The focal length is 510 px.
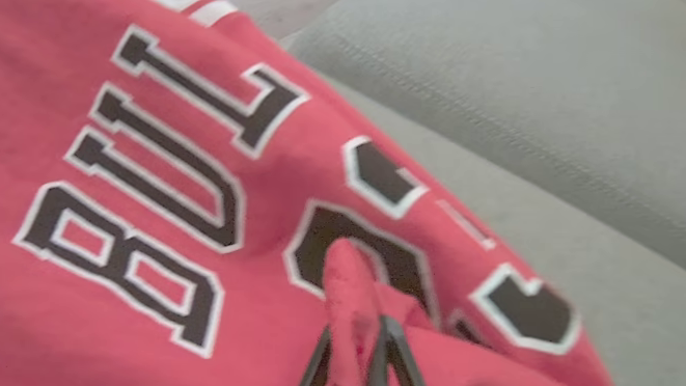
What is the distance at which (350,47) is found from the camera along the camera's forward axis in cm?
50.2

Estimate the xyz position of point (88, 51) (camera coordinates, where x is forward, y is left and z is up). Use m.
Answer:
(0.174, 0.080, 0.044)

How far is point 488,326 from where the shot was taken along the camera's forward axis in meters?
0.131

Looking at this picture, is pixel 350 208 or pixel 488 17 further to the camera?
pixel 488 17

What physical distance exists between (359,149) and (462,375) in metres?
0.071

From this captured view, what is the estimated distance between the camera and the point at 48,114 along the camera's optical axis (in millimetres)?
167

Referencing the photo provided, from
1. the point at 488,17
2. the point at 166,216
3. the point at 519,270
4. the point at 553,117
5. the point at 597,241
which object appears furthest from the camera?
the point at 488,17

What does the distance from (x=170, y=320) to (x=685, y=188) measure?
480 millimetres

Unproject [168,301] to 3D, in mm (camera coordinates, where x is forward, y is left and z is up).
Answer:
(142, 49, -30)

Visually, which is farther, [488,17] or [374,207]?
[488,17]

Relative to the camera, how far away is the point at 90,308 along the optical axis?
0.427 ft

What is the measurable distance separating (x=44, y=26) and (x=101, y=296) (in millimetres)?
93

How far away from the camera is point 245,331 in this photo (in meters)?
0.138

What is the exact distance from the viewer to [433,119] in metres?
0.479

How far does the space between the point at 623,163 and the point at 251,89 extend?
402mm

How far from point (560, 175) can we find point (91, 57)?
39.3 cm

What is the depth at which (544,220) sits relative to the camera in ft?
0.936

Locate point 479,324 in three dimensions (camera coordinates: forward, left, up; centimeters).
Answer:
(13.2, -3.7, -3.5)

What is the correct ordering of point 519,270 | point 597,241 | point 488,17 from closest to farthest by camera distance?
point 519,270 → point 597,241 → point 488,17

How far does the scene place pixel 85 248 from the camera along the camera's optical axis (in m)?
0.147

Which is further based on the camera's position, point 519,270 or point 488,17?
point 488,17

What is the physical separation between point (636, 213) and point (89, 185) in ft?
1.443

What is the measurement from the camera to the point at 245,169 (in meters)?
0.159
